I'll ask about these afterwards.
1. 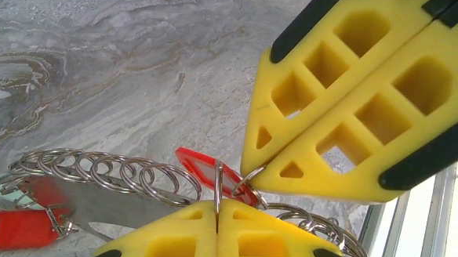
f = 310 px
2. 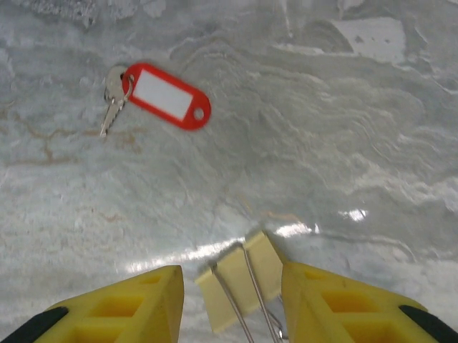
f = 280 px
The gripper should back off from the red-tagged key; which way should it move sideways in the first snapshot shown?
right
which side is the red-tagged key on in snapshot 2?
left
